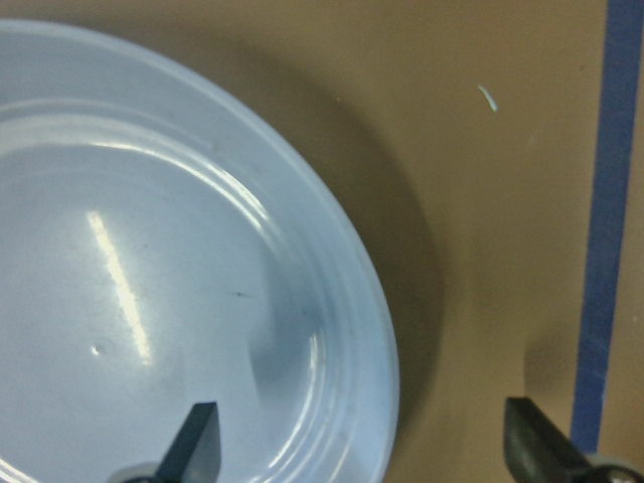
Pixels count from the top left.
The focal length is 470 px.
Q1. Work out how far pixel (x=165, y=205) is from the camera's viewpoint. (in centimeters) Roughly is fine.
A1. Somewhere near 14 cm.

Q2. Please compute the straight-line distance between pixel (x=159, y=178) and pixel (x=446, y=462). (in centimeters) Roughly is fine.
A2. 14 cm or so.

Q3. For this image, determine the depth of pixel (x=159, y=178). (in centimeters) Roughly is fine.
A3. Close to 14 cm.

Q4. From the camera, how far is pixel (x=180, y=115)? (in centimeters) Roughly is fine.
A4. Its depth is about 13 cm.

Q5. Taking depth into account, what's the distance between pixel (x=180, y=115) and pixel (x=273, y=364)? (in centimeters) Roughly is fine.
A5. Straight line: 8 cm.

Q6. I want to know how far pixel (x=273, y=364) is from the camera. (in centimeters) Roughly is fine.
A6. Looks like 16 cm.

Q7. Depth order question: does pixel (x=420, y=301) come after pixel (x=50, y=441) going away from the camera?
A7. no

Q8. Report the point-to-point distance between pixel (x=420, y=301) and pixel (x=165, y=205). (in centimeters) Roughly is fine.
A8. Around 9 cm.

